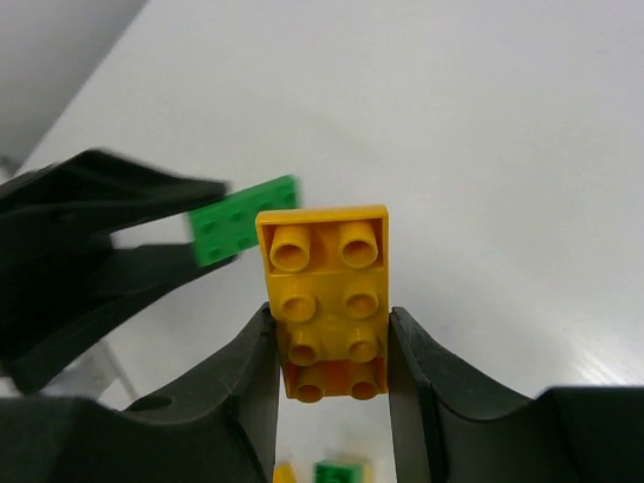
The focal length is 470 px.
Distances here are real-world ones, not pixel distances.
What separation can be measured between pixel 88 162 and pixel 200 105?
31.0 cm

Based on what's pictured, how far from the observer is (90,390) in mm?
479

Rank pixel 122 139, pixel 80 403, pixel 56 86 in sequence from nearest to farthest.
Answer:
pixel 80 403
pixel 122 139
pixel 56 86

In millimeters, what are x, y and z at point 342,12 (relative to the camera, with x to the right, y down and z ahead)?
(21, -237, 478)

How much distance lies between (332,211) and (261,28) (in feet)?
1.556

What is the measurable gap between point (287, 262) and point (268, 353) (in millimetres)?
23

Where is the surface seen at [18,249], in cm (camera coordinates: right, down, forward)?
(-12.5, 0.3, 19.5)

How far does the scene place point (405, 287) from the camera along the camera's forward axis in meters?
0.376

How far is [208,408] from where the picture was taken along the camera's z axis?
71 mm

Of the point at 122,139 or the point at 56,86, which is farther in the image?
the point at 56,86

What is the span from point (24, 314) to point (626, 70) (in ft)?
1.390

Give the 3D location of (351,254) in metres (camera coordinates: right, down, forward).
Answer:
(0.007, 0.003, 0.115)

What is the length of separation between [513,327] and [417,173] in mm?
149

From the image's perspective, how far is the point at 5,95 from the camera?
662 millimetres

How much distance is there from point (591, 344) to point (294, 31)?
41.3cm

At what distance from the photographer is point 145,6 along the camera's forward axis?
24.85 inches

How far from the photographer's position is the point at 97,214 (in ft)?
0.704

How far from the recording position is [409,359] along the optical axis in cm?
9.6

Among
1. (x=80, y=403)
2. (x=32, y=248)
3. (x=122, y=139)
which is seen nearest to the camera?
(x=80, y=403)

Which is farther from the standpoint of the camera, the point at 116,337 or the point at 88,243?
the point at 116,337

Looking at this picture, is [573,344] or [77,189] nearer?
[77,189]

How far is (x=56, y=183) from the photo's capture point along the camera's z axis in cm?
22.8

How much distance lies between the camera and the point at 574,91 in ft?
1.165
